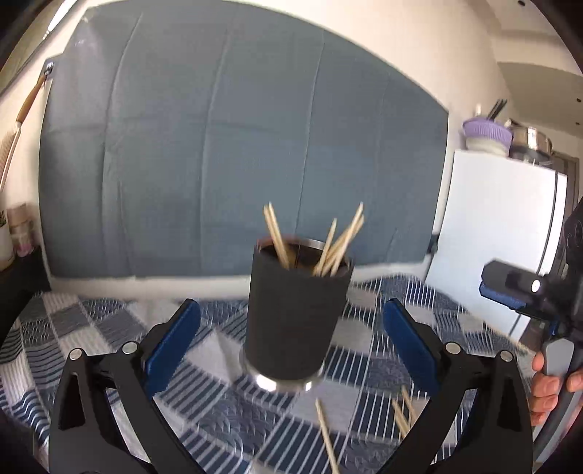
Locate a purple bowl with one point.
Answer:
[486,133]

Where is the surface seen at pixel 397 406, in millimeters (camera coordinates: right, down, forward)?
(134, 212, 198)

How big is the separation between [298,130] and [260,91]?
4.42 inches

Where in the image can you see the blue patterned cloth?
(91, 328)

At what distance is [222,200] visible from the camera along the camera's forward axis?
0.401 meters

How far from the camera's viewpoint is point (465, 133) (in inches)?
24.49

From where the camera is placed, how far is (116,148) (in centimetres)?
28.5

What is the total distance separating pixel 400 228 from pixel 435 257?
0.303m

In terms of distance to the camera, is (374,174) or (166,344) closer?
(166,344)

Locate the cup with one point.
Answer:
[294,322]

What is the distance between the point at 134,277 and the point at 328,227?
1.451 feet

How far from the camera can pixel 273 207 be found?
0.448 meters

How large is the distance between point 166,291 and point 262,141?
0.358 m

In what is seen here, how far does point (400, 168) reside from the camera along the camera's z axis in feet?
1.867

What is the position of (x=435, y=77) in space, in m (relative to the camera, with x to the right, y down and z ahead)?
(0.527, -0.581, 0.530)

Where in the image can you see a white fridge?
[499,237]

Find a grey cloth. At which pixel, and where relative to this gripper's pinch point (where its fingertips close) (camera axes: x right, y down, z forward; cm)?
[237,146], offset (-9.7, -20.0, 24.8)

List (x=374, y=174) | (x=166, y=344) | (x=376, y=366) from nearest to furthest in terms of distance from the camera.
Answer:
(x=166, y=344) < (x=376, y=366) < (x=374, y=174)

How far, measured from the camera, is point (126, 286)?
14.17 inches

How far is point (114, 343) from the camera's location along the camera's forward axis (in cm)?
21.4

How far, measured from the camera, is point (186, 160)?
1.145ft

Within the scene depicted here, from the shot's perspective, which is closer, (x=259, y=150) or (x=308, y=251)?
(x=308, y=251)
